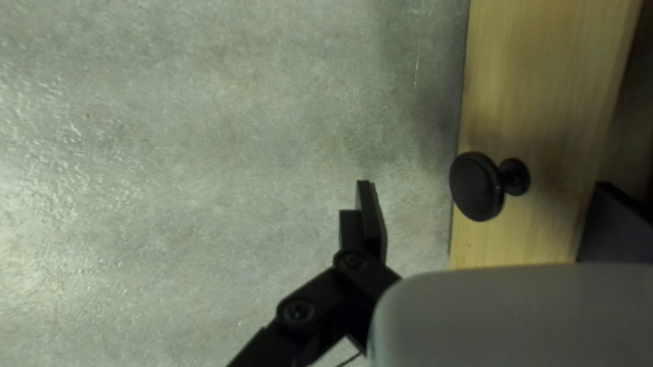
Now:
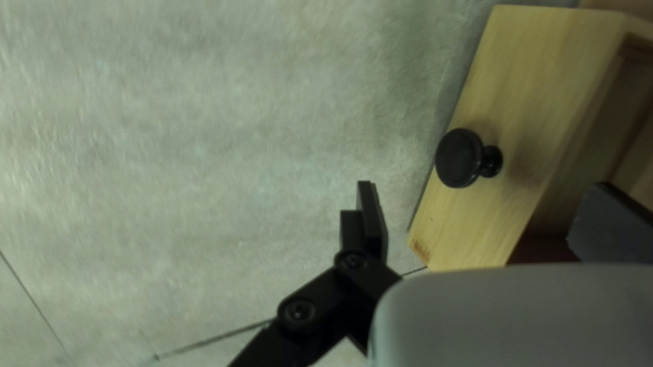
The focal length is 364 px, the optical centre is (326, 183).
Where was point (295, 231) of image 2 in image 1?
hidden
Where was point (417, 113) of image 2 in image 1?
[397, 131]
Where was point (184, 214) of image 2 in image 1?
[164, 311]
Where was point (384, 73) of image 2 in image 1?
[343, 100]
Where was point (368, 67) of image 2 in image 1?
[322, 100]
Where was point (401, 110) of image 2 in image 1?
[377, 133]
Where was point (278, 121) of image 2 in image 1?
[235, 187]
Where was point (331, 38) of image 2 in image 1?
[266, 82]
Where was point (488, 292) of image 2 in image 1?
on the gripper
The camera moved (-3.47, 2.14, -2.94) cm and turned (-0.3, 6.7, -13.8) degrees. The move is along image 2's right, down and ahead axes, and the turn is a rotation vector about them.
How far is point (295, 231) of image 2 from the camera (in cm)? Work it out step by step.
Match in image 1: hidden, so can't triangulate
Depth ≈ 22.7 cm
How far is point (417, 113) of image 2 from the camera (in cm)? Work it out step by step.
Match in image 1: (397, 131)
Lens distortion: small
With the camera's turn undone = (397, 131) rotated by (0.3, -6.7, 13.8) degrees = (364, 143)
Shift in x = 364 - 417 = -53 px
Pixels from centre = 364 - 326 = 38 px
Depth = (focal length * move right - pixels from centre * move ahead) / shift = (364 * (-3.47) - 38 * (-2.94)) / (-53) = (-1263.08 - (-111.72)) / (-53) = -1151.36 / (-53) = 21.7 cm
